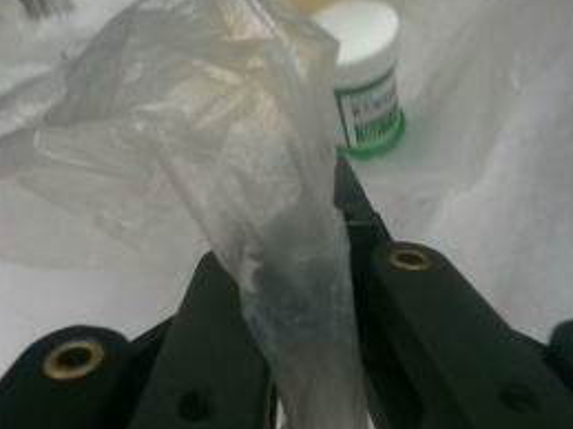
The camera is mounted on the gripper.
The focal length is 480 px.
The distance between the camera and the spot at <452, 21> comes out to 25.4 centimeters.
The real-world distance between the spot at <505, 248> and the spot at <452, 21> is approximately 13.5 centimeters.
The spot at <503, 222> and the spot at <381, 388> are 13.4 centimeters apart.
